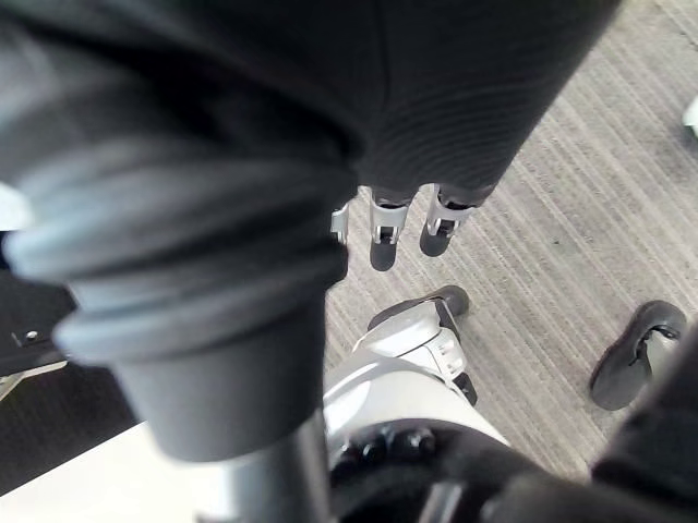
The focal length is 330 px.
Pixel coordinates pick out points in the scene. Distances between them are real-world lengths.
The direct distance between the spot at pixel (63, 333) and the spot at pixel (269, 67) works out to 0.063 m.
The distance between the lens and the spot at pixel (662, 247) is 0.449 m.
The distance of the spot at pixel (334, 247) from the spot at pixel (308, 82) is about 0.029 m.
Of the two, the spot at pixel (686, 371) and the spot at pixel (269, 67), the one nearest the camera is the spot at pixel (269, 67).
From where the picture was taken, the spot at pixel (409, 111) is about 0.077 m away.
